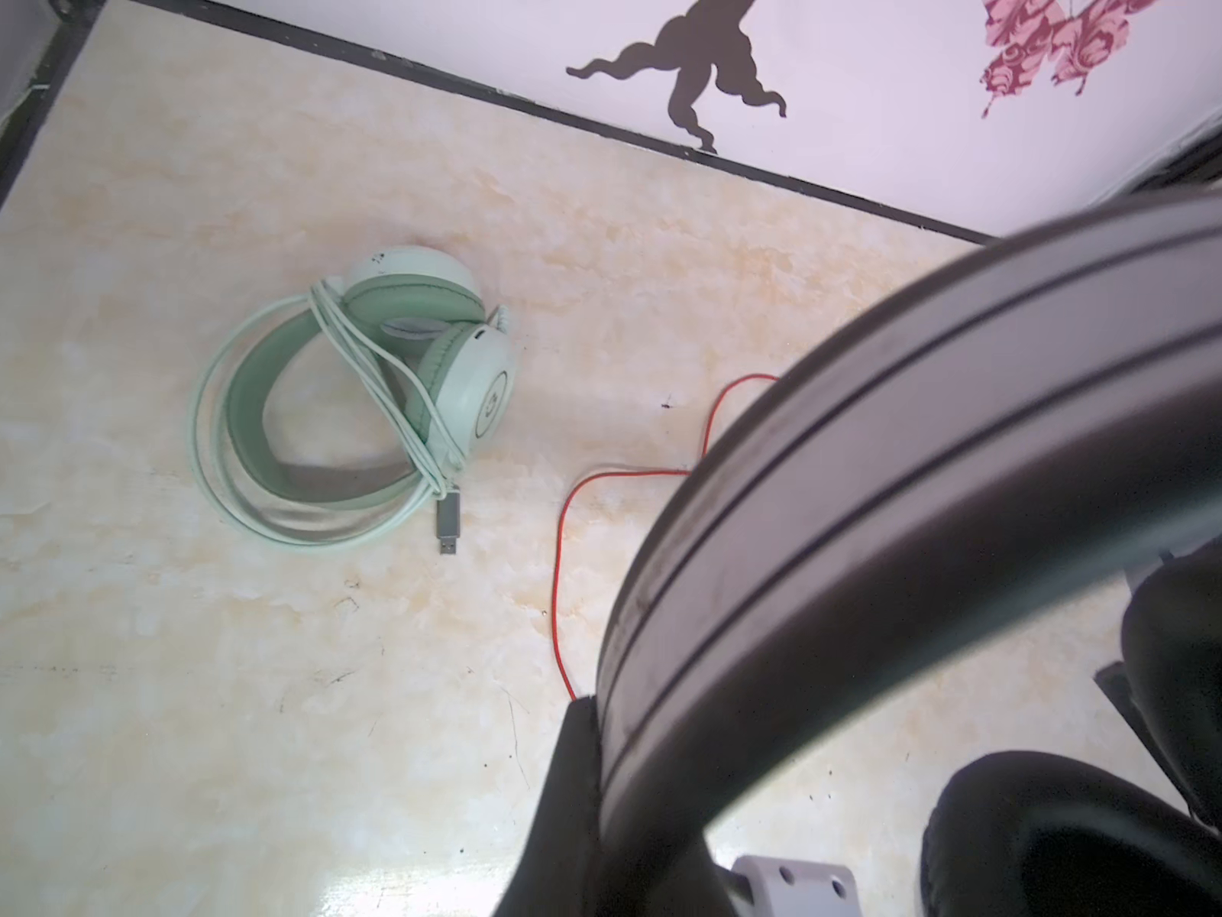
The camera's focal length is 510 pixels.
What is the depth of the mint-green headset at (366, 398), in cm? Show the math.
True span ≈ 24.5 cm
Opposite edges: (198, 483), (506, 329)
Apparent span = √((506 - 198)² + (483 - 329)²) = 344 px
Distance = focal length × true span / apparent span = 510 × 24.5 / 344 = 36.3 cm
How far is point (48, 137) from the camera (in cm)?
40.6
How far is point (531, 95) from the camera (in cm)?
56.9
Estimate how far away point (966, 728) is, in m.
0.475
